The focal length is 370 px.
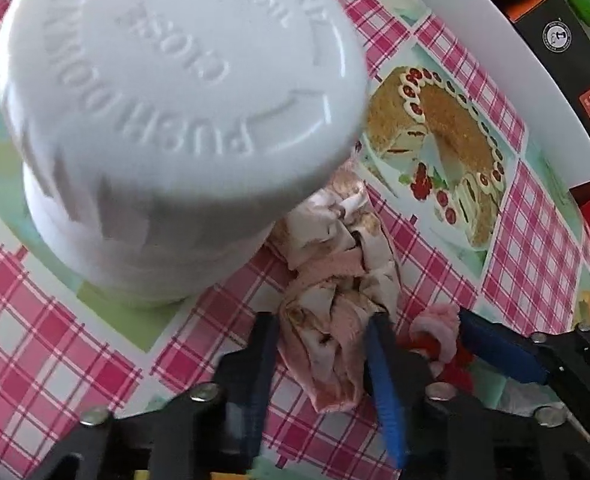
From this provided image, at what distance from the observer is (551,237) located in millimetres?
241

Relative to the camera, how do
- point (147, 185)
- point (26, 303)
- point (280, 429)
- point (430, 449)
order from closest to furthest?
point (147, 185)
point (430, 449)
point (26, 303)
point (280, 429)

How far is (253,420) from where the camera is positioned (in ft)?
0.254

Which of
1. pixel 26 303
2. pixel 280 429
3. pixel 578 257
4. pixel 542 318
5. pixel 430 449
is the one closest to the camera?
pixel 430 449

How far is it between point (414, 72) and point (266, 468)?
0.227 metres

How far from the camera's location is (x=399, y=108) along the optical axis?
193 mm

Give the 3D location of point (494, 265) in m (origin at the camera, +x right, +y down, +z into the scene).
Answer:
(0.122, 0.016, 0.201)

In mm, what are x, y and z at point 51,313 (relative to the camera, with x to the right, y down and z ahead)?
(-84, 25, 105)

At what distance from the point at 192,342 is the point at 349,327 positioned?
0.056m

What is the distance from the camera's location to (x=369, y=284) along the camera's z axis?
0.135m

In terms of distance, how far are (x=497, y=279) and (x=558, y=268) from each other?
0.095 metres

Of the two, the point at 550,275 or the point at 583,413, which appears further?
the point at 550,275

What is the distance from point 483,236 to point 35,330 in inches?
9.03

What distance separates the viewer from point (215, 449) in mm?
71

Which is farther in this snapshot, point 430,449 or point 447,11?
point 447,11

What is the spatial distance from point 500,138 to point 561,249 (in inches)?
4.33

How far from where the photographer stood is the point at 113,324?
4.46 inches

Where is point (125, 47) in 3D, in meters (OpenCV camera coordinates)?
(-0.018, -0.020, 0.032)

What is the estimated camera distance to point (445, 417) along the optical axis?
0.070 metres

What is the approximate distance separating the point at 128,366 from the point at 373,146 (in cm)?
14.9

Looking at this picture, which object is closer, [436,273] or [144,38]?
[144,38]

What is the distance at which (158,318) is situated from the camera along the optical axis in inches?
4.75

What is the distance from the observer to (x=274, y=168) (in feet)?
0.122
